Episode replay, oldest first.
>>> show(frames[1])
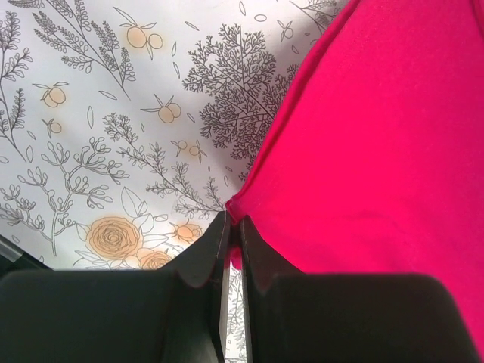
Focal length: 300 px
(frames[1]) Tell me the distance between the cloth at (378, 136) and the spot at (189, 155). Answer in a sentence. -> The actual distance between the cloth at (378, 136) and the spot at (189, 155) is close to 12.8 cm.
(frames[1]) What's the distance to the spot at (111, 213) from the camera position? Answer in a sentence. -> Along the camera's viewing axis, the spot at (111, 213) is 21.7 cm out.
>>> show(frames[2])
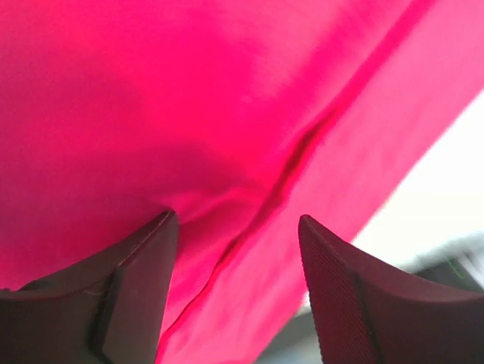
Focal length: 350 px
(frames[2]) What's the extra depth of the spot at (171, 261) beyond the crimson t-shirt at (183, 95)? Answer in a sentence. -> Along the depth axis, the spot at (171, 261) lies beyond the crimson t-shirt at (183, 95) by 2.9 cm.
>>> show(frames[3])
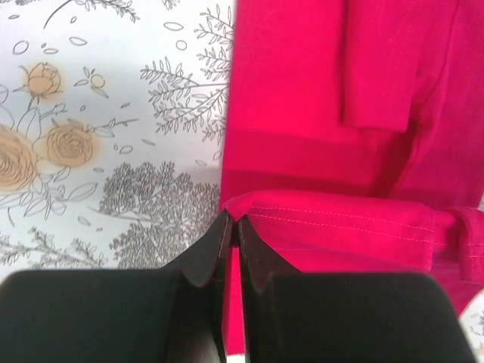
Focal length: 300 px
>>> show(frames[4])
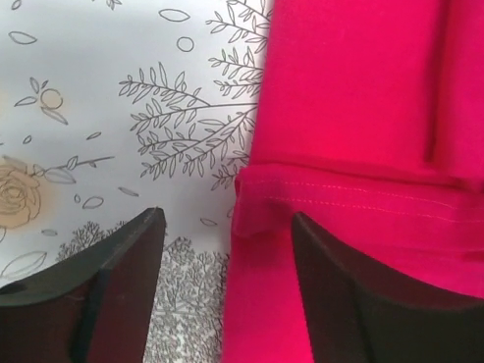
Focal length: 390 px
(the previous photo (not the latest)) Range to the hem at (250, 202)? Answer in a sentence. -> The camera's distance to the hem at (250, 202) comes out to 14.3 cm.
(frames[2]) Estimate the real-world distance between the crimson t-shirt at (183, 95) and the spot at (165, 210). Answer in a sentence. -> The real-world distance between the crimson t-shirt at (183, 95) and the spot at (165, 210) is approximately 5.2 cm.
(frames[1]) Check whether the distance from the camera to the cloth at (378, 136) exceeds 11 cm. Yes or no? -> yes
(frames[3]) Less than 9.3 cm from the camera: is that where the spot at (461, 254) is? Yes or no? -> no
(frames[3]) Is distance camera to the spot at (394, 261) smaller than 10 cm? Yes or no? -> no
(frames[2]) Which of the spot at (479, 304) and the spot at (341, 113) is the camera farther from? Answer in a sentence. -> Between the spot at (479, 304) and the spot at (341, 113), the object deeper in the scene is the spot at (341, 113).
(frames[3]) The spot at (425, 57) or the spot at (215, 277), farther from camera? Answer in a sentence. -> Comparing the spot at (425, 57) with the spot at (215, 277), the object at greater depth is the spot at (425, 57).
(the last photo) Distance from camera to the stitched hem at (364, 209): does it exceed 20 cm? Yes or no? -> no
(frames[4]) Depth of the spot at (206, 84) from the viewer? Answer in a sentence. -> The photo places the spot at (206, 84) at a depth of 15.2 cm.
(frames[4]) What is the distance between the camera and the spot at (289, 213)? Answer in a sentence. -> The spot at (289, 213) sits 15.4 cm from the camera.
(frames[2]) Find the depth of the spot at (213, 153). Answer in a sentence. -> Looking through the camera, the spot at (213, 153) is about 13.3 cm away.
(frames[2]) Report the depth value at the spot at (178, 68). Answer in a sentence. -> The camera sees the spot at (178, 68) at a depth of 10.2 cm.
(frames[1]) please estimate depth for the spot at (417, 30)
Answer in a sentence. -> Looking through the camera, the spot at (417, 30) is about 18.7 cm away.
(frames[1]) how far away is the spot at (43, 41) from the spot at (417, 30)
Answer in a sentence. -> The actual distance between the spot at (417, 30) and the spot at (43, 41) is close to 22.7 cm.
